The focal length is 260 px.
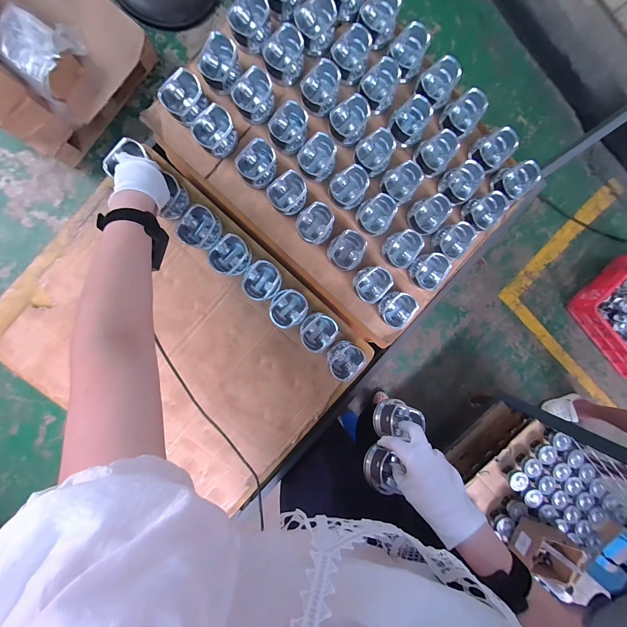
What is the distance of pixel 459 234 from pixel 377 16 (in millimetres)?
432

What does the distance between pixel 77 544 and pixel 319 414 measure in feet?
1.537

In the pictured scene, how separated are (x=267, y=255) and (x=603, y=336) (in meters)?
1.657

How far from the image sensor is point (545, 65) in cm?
122.5

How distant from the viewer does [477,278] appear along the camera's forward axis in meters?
1.355

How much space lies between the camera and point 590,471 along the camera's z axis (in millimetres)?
985

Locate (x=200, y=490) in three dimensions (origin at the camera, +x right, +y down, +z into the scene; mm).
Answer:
(-244, 382, 567)

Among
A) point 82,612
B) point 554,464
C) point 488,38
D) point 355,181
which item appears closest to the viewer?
point 82,612

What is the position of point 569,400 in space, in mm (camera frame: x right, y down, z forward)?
(1312, 445, 1352)

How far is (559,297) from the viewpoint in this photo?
129.7 cm

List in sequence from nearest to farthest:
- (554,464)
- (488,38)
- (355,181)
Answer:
(355,181)
(554,464)
(488,38)

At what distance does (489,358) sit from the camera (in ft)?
4.580

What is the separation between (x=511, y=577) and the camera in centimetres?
29.3

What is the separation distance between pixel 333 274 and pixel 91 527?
49.5cm

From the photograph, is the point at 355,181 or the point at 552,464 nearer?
the point at 355,181

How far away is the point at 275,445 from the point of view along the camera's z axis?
0.579 metres

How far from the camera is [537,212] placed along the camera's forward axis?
4.049 feet

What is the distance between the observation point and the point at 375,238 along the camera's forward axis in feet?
1.857

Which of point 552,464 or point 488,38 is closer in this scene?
point 552,464

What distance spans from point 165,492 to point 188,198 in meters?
0.498

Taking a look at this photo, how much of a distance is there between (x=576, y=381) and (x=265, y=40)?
6.241 feet

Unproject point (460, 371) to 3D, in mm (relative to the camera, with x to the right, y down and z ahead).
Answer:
(766, 300, 1373)
